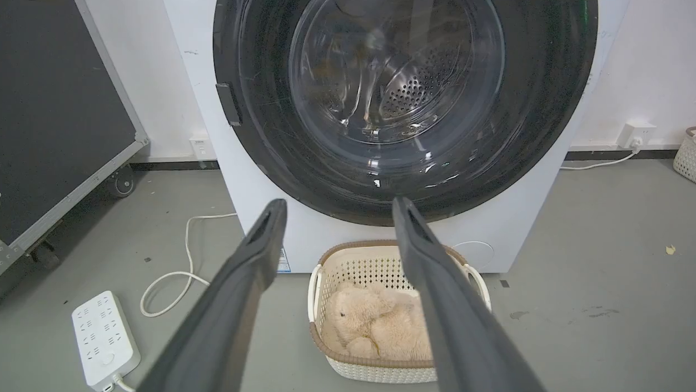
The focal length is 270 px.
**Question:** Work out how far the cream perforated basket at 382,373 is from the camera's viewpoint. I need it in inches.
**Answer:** Around 17.2 in.

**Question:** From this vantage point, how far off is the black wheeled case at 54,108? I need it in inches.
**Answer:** Around 28.6 in.

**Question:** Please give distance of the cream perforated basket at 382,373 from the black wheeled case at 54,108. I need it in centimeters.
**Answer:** Around 108.4 cm.

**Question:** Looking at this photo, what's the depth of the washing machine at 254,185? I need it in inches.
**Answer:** Around 20.2 in.

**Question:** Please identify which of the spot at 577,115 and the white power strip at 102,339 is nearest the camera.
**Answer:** The spot at 577,115.

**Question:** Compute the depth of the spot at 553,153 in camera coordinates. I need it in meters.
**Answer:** Around 0.446 m.

